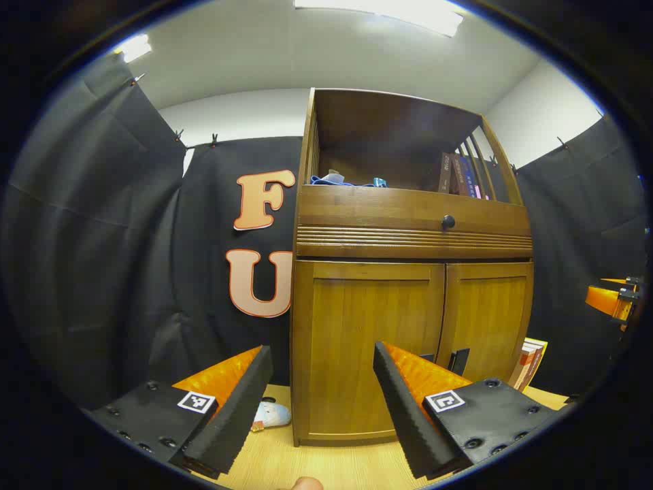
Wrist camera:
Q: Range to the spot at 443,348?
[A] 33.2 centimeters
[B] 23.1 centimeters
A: A
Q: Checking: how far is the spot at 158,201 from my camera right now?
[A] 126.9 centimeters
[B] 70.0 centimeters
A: B
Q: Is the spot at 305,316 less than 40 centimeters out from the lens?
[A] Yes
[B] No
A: A
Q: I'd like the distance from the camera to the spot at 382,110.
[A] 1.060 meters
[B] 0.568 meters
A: B
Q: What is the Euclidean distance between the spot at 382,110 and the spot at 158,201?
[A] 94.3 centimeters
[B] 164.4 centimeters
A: A
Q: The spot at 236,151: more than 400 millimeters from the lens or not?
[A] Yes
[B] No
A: A
